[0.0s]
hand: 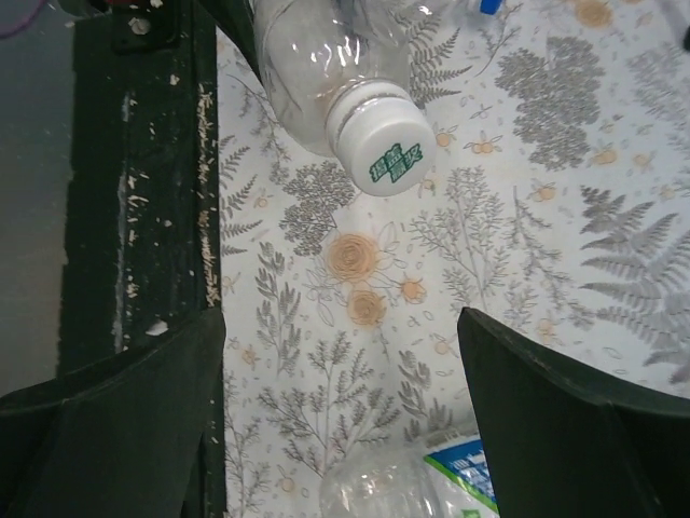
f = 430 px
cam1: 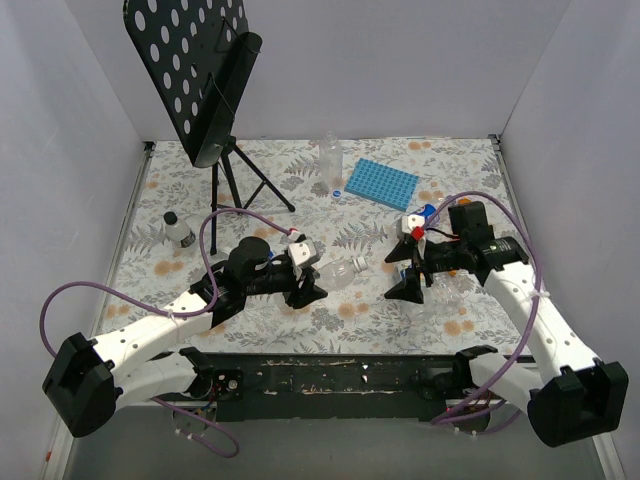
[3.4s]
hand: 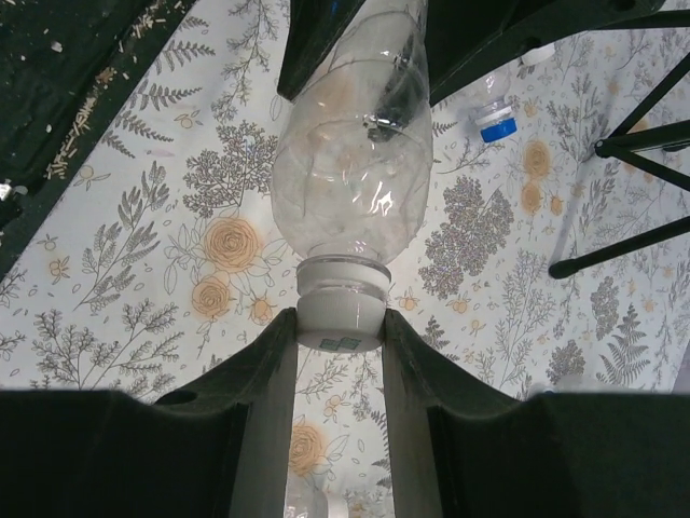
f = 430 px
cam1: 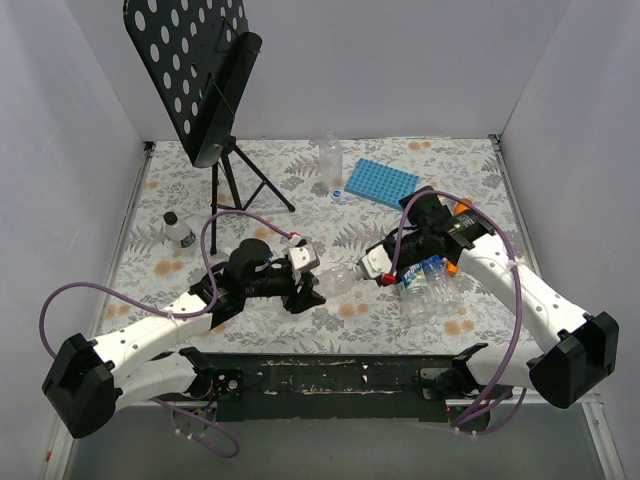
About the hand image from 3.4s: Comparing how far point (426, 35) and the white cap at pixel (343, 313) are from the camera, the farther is point (426, 35).
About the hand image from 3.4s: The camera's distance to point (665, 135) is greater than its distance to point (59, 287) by 13.6 centimetres.
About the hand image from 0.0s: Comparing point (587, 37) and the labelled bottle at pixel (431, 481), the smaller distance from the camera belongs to the labelled bottle at pixel (431, 481).
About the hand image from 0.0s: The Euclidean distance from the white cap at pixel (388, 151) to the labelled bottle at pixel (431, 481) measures 19.3 centimetres.
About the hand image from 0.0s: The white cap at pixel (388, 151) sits 12.7 centimetres from the camera.
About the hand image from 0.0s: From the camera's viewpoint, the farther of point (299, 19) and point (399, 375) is point (399, 375).
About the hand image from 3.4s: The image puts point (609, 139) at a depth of 45.4 centimetres.
